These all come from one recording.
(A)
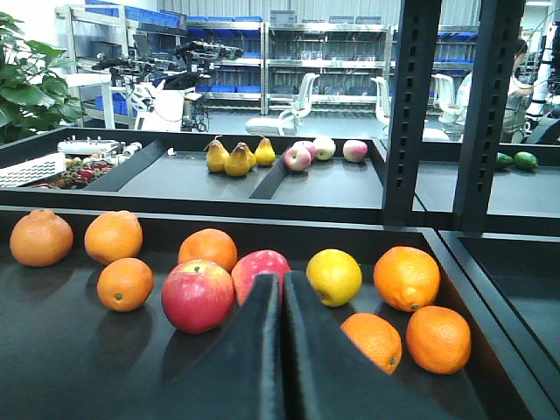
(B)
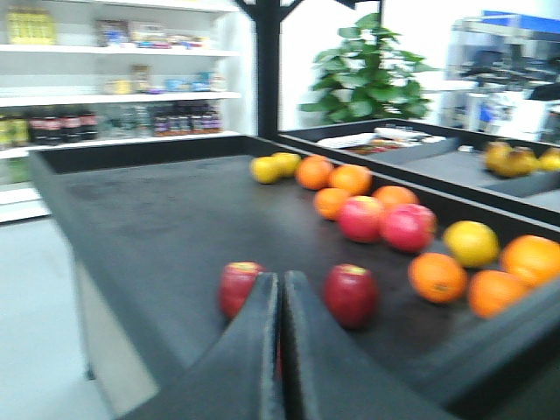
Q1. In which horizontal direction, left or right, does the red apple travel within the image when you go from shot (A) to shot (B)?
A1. right

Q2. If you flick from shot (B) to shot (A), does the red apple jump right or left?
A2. left

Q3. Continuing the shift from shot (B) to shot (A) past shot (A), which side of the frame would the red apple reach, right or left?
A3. left

